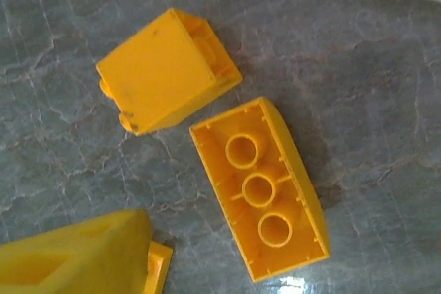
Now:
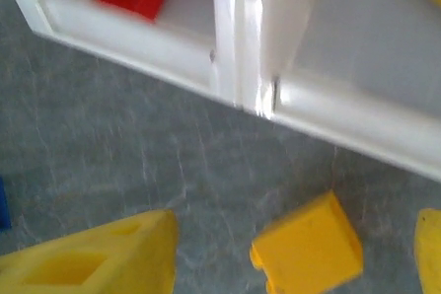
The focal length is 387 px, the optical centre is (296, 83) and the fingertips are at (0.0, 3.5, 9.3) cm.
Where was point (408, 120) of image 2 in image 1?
out of view
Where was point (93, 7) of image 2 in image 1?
out of view
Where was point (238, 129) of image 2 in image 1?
out of view
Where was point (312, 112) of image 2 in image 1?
out of view
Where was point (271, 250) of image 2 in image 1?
[116, 70]
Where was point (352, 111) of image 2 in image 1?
out of view
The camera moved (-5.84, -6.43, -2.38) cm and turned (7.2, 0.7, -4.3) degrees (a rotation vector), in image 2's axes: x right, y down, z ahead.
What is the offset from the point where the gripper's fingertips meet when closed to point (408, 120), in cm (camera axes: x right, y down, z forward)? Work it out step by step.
Match in image 1: out of view, so can't triangulate
Estimated depth ≈ 15.0 cm
Right of the camera = (x - centre x) × depth / focal length = (408 - 296) × 15.0 / 387 = 4.3 cm
Down from the camera = (y - centre y) × depth / focal length = (120 - 83) × 15.0 / 387 = 1.4 cm
From the fingertips = (right, down, depth) - fingertips = (4.3, 1.4, 15.0) - (0.0, 3.5, 9.3) = (4.3, -2.1, 5.7) cm
Would the fingertips close on that exact spot? no
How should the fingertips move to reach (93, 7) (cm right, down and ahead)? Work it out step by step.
Match in image 1: out of view, so can't triangulate
Estimated depth ≈ 17.8 cm
Right of the camera = (x - centre x) × depth / focal length = (93 - 296) × 17.8 / 387 = -9.3 cm
Down from the camera = (y - centre y) × depth / focal length = (7 - 83) × 17.8 / 387 = -3.5 cm
From the fingertips = (right, down, depth) - fingertips = (-9.3, -3.5, 17.8) - (0.0, 3.5, 9.3) = (-9.3, -7.0, 8.5) cm
Would the fingertips close on that exact spot? no
